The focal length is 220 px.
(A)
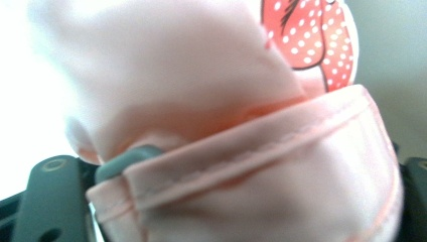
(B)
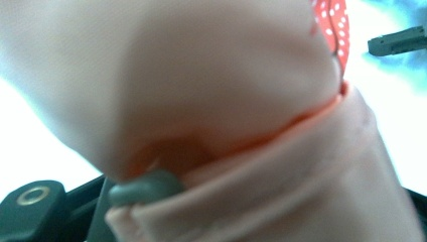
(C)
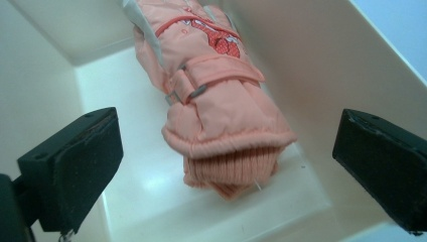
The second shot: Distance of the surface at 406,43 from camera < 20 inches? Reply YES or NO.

YES

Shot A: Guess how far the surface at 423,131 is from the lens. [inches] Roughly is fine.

6

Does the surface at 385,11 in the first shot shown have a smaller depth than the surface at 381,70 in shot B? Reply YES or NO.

YES

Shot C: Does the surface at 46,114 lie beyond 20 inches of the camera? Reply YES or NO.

NO

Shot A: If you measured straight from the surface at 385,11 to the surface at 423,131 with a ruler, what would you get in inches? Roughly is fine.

4

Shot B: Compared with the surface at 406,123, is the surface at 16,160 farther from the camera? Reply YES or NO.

NO

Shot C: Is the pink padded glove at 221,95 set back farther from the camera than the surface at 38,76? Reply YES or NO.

NO

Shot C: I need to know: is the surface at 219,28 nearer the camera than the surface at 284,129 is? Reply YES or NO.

NO

